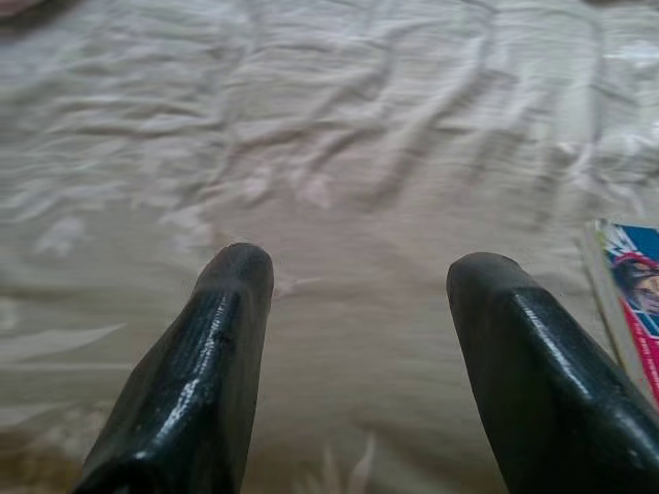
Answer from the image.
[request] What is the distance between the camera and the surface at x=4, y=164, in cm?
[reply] 29.0cm.
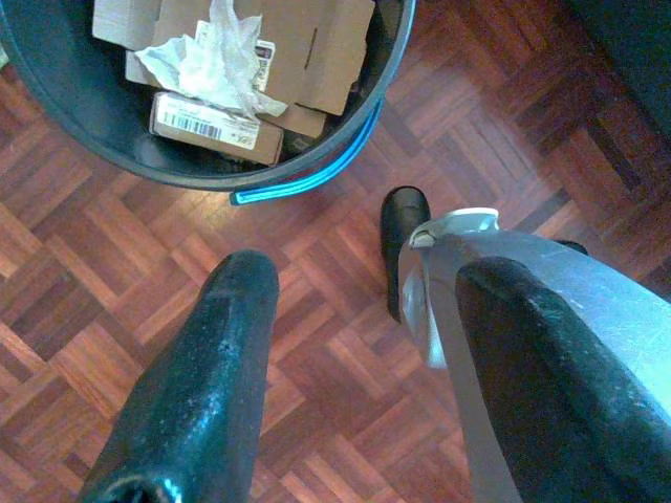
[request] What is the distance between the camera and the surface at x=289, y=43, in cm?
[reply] 42.5cm.
